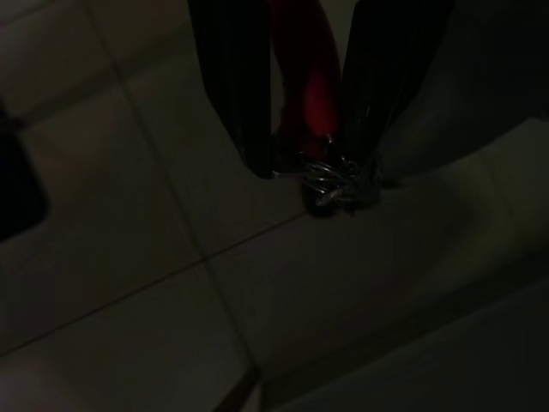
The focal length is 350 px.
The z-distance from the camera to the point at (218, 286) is sixty-six centimetres.
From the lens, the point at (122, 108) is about sixty-nine centimetres away.
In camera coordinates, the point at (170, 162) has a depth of sixty-eight centimetres.
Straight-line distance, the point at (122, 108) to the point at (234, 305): forty-five centimetres.
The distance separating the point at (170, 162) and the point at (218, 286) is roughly twenty-six centimetres.
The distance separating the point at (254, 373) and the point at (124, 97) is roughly fifty-nine centimetres.
